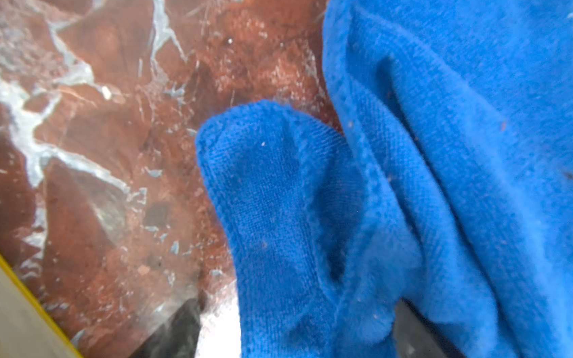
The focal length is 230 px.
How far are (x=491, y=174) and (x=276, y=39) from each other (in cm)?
8.7

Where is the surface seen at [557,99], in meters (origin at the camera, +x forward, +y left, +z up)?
(0.082, -0.104, 0.028)

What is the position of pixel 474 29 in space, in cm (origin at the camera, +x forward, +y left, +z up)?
(8.0, -6.9, 5.1)

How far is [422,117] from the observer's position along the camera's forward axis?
0.254 feet

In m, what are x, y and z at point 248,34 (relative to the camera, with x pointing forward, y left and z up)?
(0.081, 0.013, 0.048)

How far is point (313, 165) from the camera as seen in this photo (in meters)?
0.086

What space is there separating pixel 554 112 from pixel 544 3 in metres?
0.038

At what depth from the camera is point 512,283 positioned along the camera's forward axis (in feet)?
0.254

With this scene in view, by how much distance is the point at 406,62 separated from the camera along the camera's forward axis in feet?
0.249

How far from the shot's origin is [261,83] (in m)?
0.084

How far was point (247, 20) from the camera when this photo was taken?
0.263ft

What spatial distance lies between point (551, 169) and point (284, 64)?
0.356 feet

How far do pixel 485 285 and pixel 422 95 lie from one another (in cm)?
6.9

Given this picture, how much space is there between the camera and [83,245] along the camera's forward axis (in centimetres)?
9.2

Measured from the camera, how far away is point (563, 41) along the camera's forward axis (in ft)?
0.265

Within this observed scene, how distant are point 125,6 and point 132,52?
0.013 m

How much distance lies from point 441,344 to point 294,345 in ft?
0.173

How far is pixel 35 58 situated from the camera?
0.080 meters
